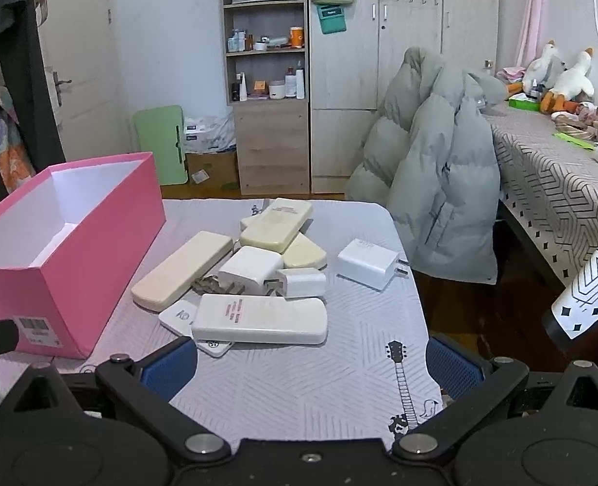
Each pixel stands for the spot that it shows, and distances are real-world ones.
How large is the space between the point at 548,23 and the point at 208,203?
1.880 meters

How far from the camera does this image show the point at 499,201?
95.4cm

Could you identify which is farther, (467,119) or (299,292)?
(467,119)

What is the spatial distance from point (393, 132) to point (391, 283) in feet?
2.593

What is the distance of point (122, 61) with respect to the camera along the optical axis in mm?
2164

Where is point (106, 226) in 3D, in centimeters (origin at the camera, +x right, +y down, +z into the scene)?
(-20.7, -2.0, 35.1)

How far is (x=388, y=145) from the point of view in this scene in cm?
107.4

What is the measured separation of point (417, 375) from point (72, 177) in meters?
0.549

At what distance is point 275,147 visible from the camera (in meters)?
2.207

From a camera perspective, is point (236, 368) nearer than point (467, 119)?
Yes

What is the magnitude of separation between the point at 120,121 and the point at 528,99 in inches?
99.64

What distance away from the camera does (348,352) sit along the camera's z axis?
0.314 m

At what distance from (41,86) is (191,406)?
43.42 inches

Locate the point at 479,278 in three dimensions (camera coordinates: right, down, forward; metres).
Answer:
(0.561, 0.108, 1.027)

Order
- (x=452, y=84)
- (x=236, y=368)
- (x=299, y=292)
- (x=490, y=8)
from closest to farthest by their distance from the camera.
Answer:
(x=236, y=368)
(x=299, y=292)
(x=452, y=84)
(x=490, y=8)

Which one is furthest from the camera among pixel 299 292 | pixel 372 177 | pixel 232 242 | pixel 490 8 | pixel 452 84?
pixel 490 8

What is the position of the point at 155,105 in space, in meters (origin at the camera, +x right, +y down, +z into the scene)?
(-1.052, -1.009, 2.369)

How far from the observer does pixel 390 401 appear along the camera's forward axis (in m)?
0.265

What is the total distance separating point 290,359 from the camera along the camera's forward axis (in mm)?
308

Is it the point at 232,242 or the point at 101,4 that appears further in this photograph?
the point at 101,4

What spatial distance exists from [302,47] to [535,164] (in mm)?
1682

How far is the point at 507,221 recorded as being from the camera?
0.888 metres

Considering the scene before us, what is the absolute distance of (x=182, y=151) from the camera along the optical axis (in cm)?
250.1
